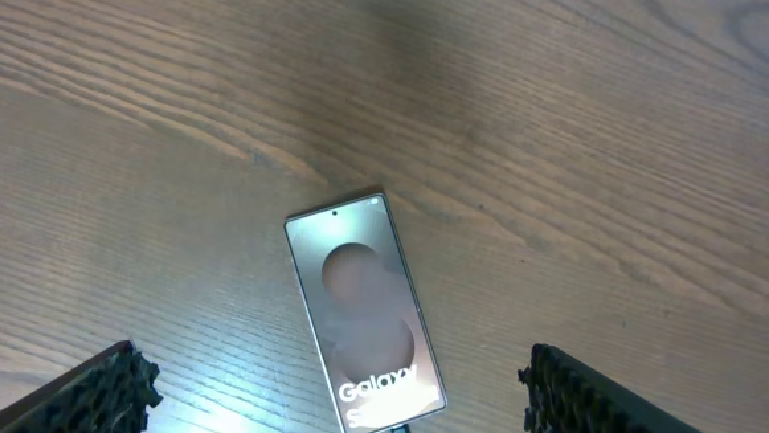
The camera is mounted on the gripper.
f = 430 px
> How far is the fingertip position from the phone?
21.8cm.
